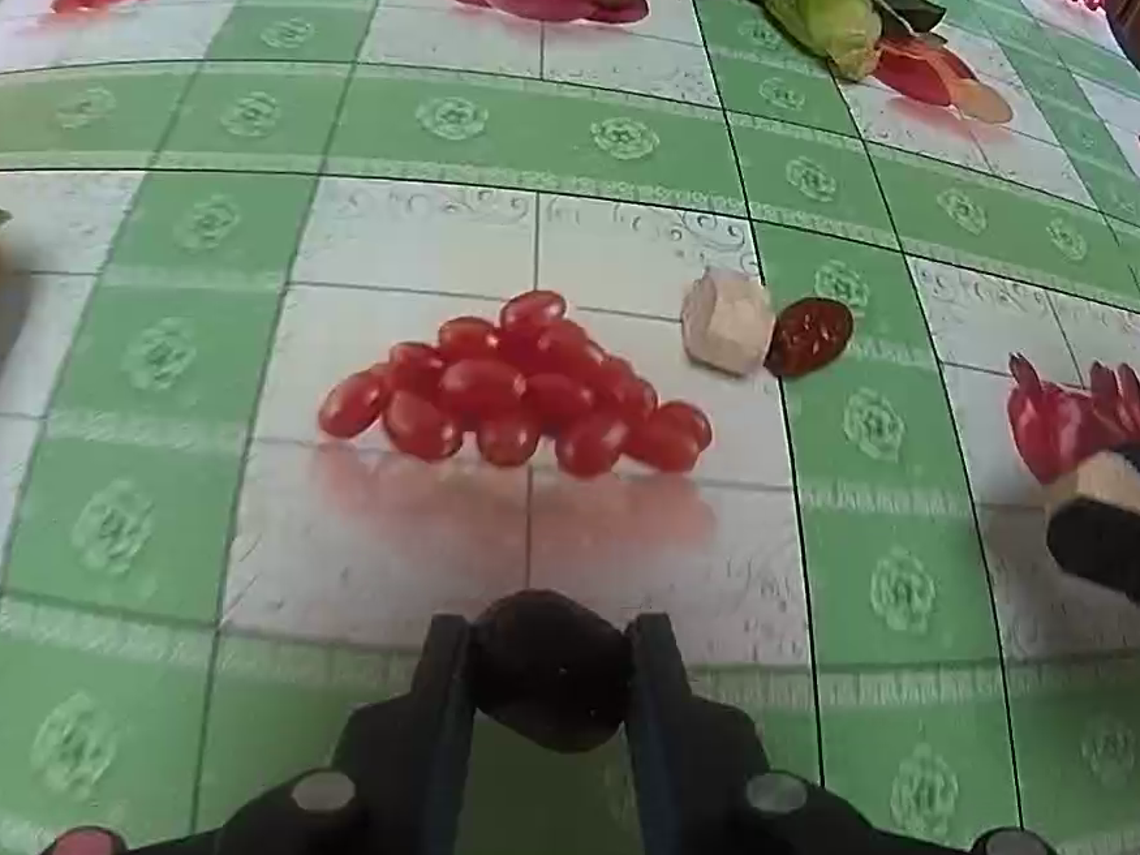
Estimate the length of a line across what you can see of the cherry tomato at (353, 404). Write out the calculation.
Physical size ≈ 2.1 cm
Edge pixels: (325, 433), (385, 373)
Size in the image = √((385 - 325)² + (433 - 373)²) = 85 px
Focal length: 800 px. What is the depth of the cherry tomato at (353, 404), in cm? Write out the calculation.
Depth = focal length × physical size / size in the image = 800 × 2.1 / 85 = 19.8 cm
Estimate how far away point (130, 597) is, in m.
0.160
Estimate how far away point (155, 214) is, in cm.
21.6
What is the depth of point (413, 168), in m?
0.238
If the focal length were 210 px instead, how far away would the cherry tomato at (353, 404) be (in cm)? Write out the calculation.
Depth = focal length × physical size / size in the image = 210 × 2.1 / 85 = 5.2 cm
